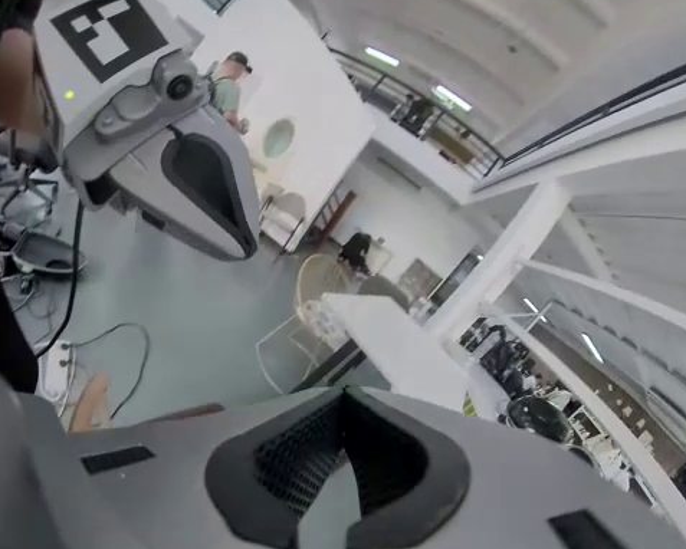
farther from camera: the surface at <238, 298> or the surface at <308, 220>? surface at <308, 220>
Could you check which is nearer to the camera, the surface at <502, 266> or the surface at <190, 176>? surface at <190, 176>
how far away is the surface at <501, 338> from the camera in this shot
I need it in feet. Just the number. 4.7
